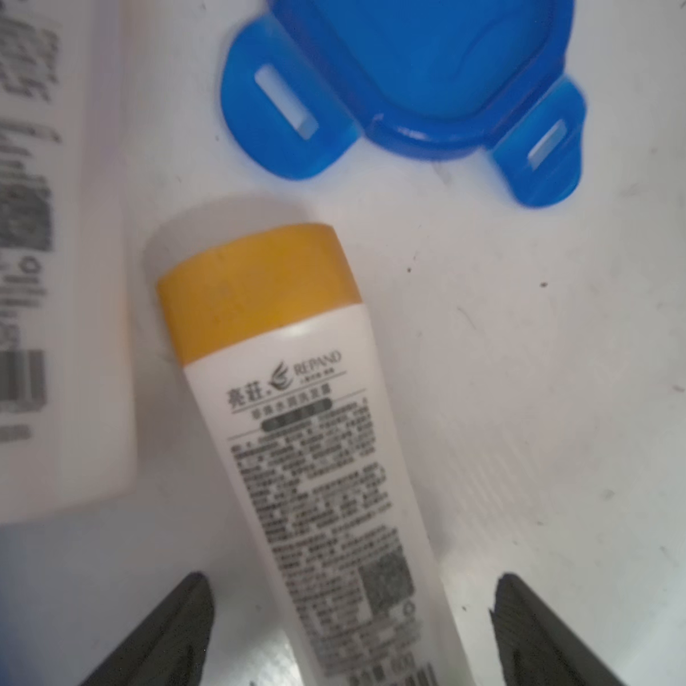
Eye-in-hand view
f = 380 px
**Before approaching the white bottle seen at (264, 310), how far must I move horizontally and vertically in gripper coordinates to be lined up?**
left 0.5 in and up 2.5 in

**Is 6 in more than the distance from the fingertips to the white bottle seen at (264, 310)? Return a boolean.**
true

